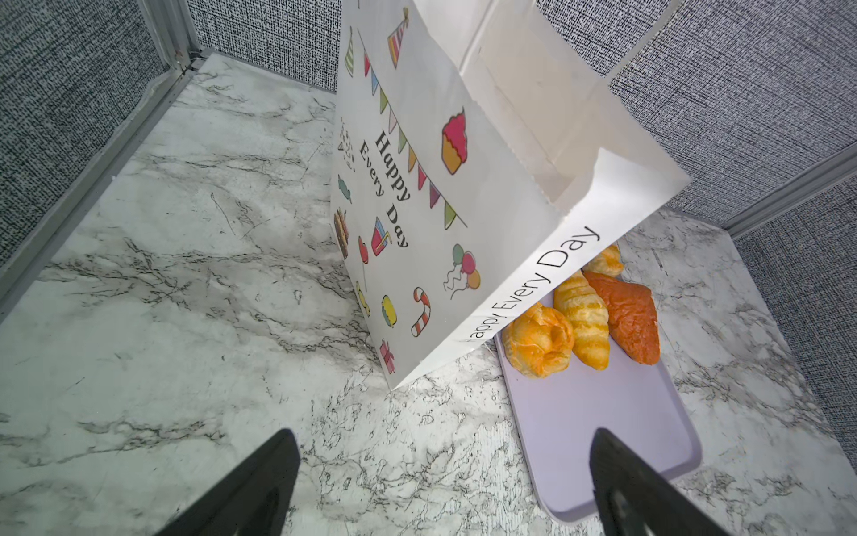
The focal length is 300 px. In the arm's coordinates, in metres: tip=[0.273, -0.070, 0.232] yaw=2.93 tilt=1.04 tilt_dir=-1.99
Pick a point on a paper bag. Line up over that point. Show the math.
Paper bag: pixel (498, 168)
Where the gripper would land: (358, 461)
Error right in the picture ≈ 0.014 m
Error up in the picture ≈ 0.088 m
Picture right, in the arm's axes = (cos(yaw), sin(yaw)) = (cos(2.93), sin(2.93)) = (-0.978, 0.210)
Picture up, in the arm's axes = (-sin(yaw), cos(yaw)) = (-0.210, -0.978)
Move = error right · picture right + error up · picture up = 0.014 · (-0.978, 0.210) + 0.088 · (-0.210, -0.978) = (-0.032, -0.083) m
Goal = tip + move = (0.273, -0.070) + (-0.032, -0.083) = (0.241, -0.153) m
Distance to move = √((-0.032)² + (-0.083)²) = 0.089 m
Lined up to begin with (within 0.02 m)? 0.089 ≥ 0.02, so no
